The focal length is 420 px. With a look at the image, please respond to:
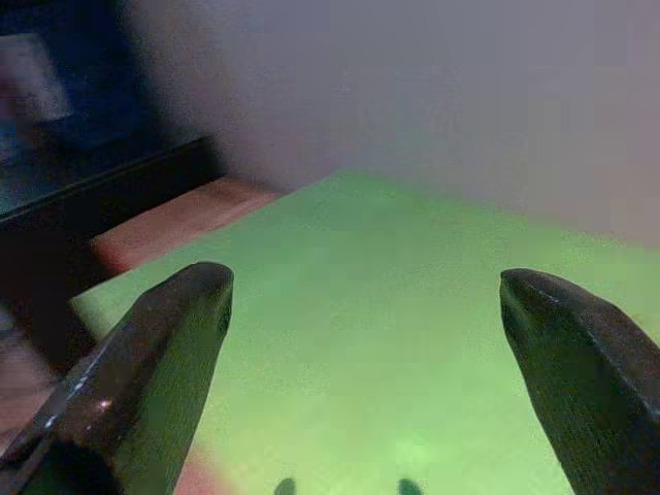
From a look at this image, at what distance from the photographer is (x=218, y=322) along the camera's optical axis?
9.2 centimetres

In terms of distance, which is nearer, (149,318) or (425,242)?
(149,318)

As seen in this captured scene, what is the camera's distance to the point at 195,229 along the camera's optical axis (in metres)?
0.773

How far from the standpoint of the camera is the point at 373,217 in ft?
1.793

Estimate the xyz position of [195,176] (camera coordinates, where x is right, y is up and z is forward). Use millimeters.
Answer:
(-306, 164, 910)

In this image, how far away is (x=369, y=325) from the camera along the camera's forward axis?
38.5 cm

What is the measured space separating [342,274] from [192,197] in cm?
53.9

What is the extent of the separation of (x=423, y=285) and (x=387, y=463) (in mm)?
191

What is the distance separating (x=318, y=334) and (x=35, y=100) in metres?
0.910

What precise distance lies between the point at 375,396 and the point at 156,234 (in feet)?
1.991

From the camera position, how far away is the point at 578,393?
7.2 cm

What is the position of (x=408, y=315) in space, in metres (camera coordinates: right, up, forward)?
(0.070, -0.060, 0.391)

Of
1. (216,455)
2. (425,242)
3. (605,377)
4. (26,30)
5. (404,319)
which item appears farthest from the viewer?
(26,30)

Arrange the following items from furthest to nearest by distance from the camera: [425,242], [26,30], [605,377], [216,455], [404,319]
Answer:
[26,30] > [425,242] > [404,319] > [216,455] > [605,377]

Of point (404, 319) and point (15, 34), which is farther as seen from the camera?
point (15, 34)

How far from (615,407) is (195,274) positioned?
0.077 meters

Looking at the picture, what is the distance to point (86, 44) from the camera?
0.872 m

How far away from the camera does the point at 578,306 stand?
74 mm

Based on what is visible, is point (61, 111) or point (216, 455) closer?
point (216, 455)

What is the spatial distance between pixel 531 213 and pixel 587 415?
493mm

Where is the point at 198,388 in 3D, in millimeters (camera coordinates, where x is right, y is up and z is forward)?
(-27, -28, 84)

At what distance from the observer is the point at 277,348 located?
37.1 cm

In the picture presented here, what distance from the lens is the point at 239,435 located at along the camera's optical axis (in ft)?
0.993
